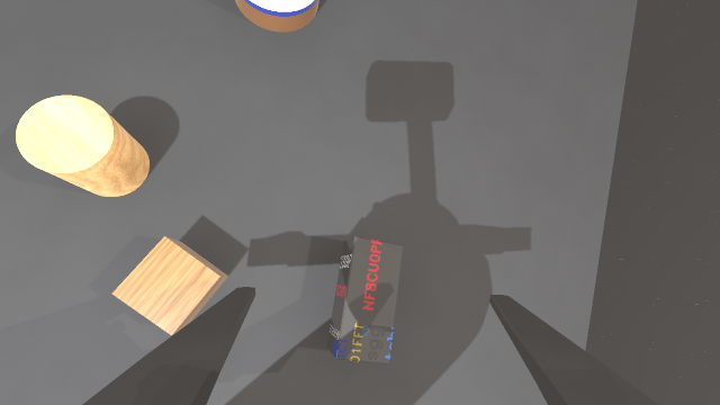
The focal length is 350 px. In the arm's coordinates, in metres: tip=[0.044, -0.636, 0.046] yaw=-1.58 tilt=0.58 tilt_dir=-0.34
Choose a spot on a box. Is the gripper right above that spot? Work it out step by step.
Box: pixel (366, 300)
Where the gripper would land: (352, 290)
Gap right in the image ≈ 0.008 m
Gap up in the image ≈ -0.006 m
Image right, in the arm's axes = (cos(yaw), sin(yaw)) = (cos(-1.58), sin(-1.58)) = (-0.009, -1.000)
Image up, in the arm's axes = (-sin(yaw), cos(yaw)) = (1.000, -0.009)
Move = gap right × image right + gap up × image up = 0.008 × (-0.009, -1.000) + (-0.006) × (1.000, -0.009) = (-0.006, -0.008) m
Target = tip + move = (0.044, -0.636) + (-0.006, -0.008) = (0.038, -0.644) m
Length of the move = √((-0.006)² + (-0.008)²) = 0.010 m
Lined up (within 0.02 m)? 0.010 < 0.02, so yes
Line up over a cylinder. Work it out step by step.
Cylinder: pixel (82, 145)
Where the gripper would land: (352, 290)
Gap right in the image ≈ -0.126 m
Gap up in the image ≈ 0.058 m
Image right, in the arm's axes = (cos(yaw), sin(yaw)) = (cos(-1.58), sin(-1.58)) = (-0.009, -1.000)
Image up, in the arm's axes = (-sin(yaw), cos(yaw)) = (1.000, -0.009)
Move = gap right × image right + gap up × image up = -0.126 × (-0.009, -1.000) + 0.058 × (1.000, -0.009) = (0.059, 0.125) m
Target = tip + move = (0.044, -0.636) + (0.059, 0.125) = (0.103, -0.511) m
Length of the move = √(0.059² + 0.125²) = 0.138 m
Lined up before moving (within 0.02 m)? 0.138 ≥ 0.02, so no
